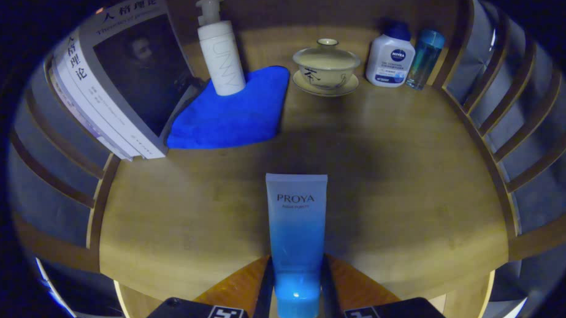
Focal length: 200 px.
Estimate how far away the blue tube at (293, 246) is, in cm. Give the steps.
True span: about 3.3 cm
Endpoints: (270, 246), (324, 248)
Span in pixels = sqrt((324 - 270)^2 + (248 - 246)^2) = 54 px
Depth = focal length * true span / span in pixels = 200 * 3.3 / 54 = 12.2 cm
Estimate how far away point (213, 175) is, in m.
0.19
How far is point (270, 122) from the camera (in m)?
0.20
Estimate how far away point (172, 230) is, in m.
0.16
